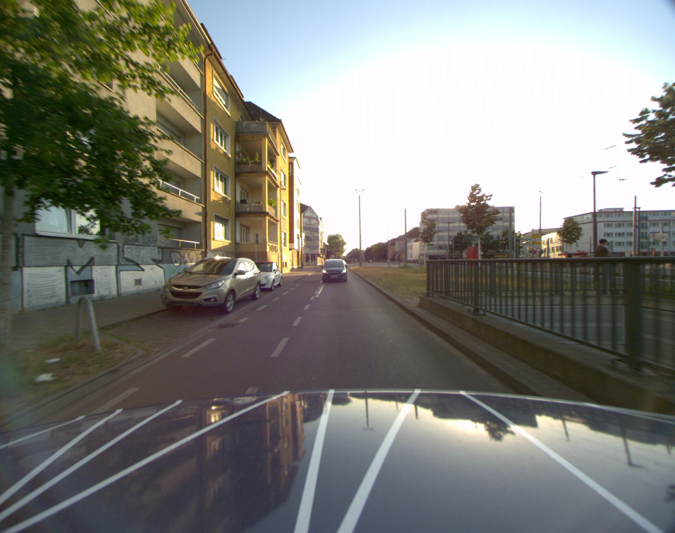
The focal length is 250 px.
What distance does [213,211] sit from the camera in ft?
55.5

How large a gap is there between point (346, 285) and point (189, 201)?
11096 mm

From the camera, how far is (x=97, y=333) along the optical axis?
208 inches

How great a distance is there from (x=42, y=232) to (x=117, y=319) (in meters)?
3.74

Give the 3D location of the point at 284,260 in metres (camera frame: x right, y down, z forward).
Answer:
(-5.73, -0.67, 27.47)

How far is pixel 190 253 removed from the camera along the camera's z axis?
14324mm

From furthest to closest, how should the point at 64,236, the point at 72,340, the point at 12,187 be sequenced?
the point at 64,236, the point at 72,340, the point at 12,187

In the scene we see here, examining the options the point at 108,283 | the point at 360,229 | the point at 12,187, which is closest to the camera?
the point at 12,187

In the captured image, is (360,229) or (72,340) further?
(360,229)

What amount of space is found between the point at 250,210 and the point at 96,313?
15012 mm

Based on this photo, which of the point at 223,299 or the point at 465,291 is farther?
the point at 223,299

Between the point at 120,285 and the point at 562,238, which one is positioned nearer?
the point at 120,285

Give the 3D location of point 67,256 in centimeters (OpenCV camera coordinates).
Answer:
(-826, -31, 760)

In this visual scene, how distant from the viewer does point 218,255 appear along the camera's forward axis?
17.6 metres

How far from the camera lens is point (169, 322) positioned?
21.8ft

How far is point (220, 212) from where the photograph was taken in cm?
1794

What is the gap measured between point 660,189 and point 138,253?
1726 centimetres

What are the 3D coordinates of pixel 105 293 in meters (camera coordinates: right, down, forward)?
(-8.30, 0.95, 8.94)

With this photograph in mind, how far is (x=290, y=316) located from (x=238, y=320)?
1.52m

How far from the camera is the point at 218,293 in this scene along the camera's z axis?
22.9 ft

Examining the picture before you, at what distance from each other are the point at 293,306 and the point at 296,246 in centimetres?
3063

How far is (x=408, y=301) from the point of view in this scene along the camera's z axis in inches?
372

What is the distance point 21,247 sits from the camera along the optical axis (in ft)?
21.2
